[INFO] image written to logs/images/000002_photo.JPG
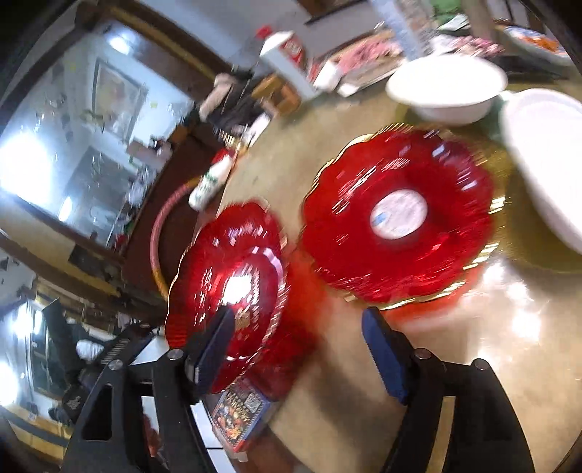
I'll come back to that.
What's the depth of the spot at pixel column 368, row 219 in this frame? 7.2 in
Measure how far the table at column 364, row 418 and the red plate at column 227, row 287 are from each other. 8.1 in
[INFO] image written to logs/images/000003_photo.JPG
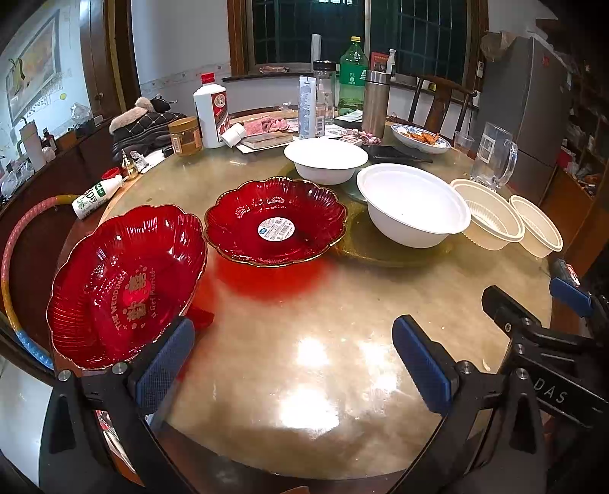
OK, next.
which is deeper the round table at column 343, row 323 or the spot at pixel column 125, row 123 the spot at pixel column 125, row 123
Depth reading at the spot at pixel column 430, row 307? 9.3 in
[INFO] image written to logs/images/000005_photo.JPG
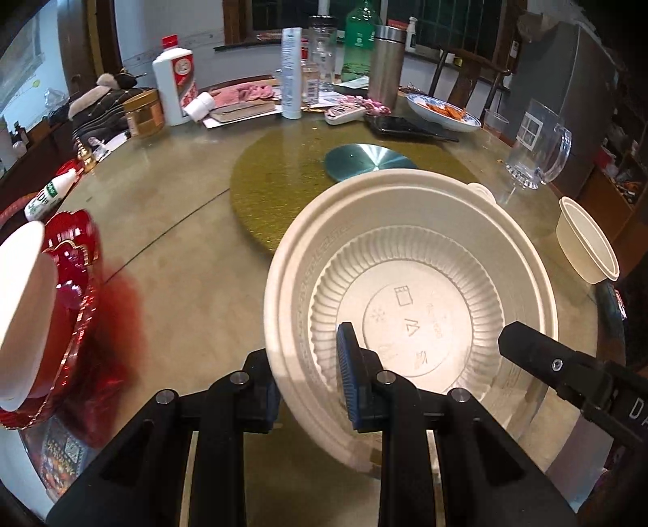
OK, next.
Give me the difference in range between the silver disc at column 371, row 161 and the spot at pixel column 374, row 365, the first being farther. 7.6 in
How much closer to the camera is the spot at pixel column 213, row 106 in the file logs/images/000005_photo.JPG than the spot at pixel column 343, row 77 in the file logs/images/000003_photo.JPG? 10.6 in
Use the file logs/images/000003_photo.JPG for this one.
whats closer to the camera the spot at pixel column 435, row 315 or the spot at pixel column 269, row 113 the spot at pixel column 435, row 315
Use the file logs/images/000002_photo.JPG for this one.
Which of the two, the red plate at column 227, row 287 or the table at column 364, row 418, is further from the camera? the red plate
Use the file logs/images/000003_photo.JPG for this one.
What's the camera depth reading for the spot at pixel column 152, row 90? 51.9 in
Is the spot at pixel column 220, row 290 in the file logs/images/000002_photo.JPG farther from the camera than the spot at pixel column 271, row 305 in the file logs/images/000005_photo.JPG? yes
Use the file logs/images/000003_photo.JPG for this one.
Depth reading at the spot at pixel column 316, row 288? 10.3 in
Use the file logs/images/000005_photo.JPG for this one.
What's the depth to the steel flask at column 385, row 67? 14.3 in
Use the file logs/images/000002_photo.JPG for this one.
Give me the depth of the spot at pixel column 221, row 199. 19.0 in
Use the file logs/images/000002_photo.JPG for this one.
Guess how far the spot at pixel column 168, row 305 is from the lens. 10.0 in
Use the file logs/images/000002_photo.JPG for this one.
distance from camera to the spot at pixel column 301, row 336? 8.4 in
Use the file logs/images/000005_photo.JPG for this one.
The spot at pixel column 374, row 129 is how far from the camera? 13.5 in
